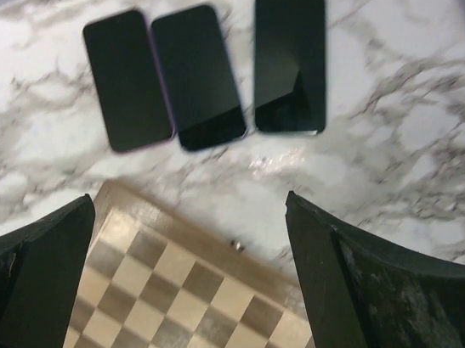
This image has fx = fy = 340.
gripper needs to avoid the dark phone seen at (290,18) — move left or right?

left

Should the robot move its gripper left or right to line up with the chessboard seen at (167,293)?

left

Toward the dark phone in the image: is the chessboard seen at (167,293) moved up or down?

up

After a forward step of 14 inches, would the gripper's fingertips sit beyond the dark phone?

Yep

